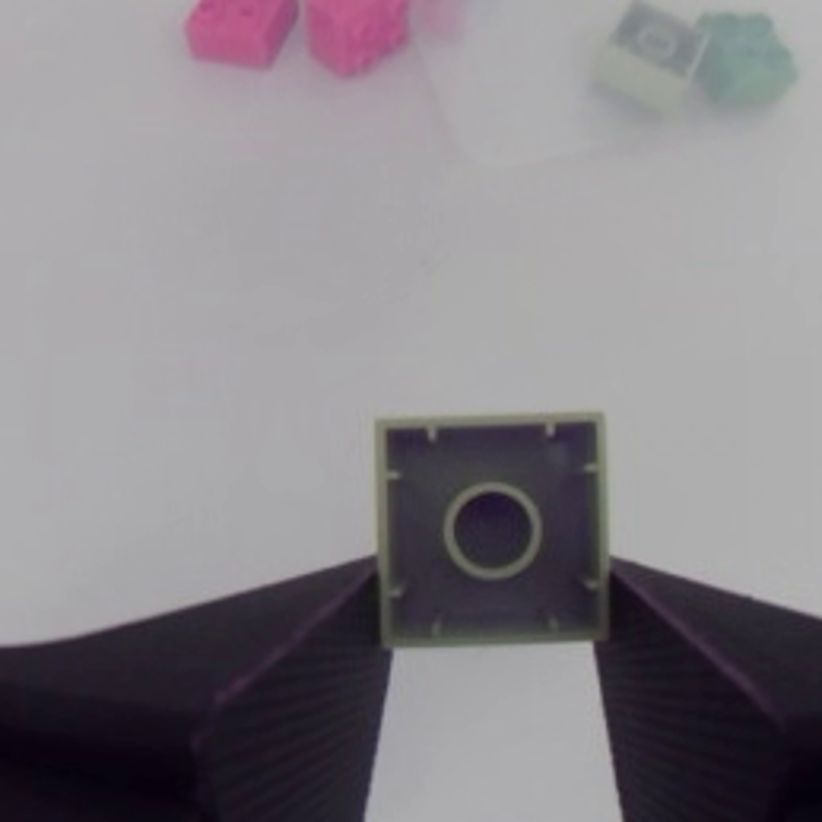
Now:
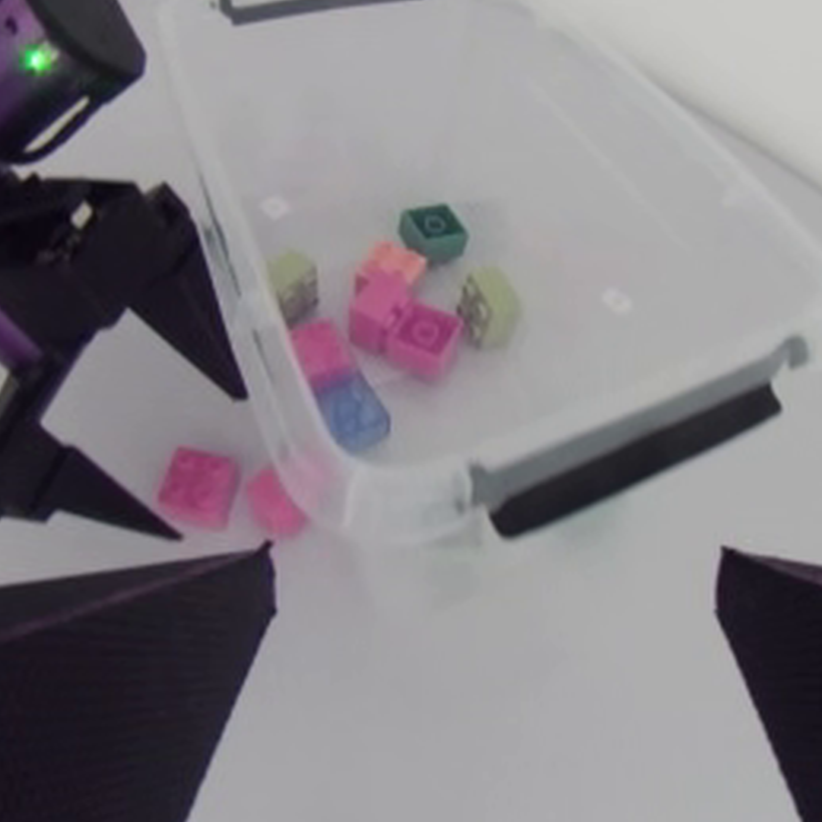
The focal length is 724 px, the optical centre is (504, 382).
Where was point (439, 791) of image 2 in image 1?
hidden
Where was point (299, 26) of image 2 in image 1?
out of view
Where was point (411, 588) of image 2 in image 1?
[516, 145]
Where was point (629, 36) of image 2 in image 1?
out of view
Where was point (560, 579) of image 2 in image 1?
[713, 164]
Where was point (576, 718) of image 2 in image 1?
[728, 345]
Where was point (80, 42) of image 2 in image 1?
out of view
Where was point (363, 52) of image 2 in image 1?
out of view
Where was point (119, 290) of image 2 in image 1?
out of view
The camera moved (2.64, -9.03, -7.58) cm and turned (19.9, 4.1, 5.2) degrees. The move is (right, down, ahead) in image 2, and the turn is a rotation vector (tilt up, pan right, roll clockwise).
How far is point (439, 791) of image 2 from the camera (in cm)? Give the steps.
Same point in image 1: hidden, so can't triangulate
Estimated depth: about 27.0 cm
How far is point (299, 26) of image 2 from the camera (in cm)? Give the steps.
Same point in image 1: out of view, so can't triangulate
Estimated depth: about 32.5 cm
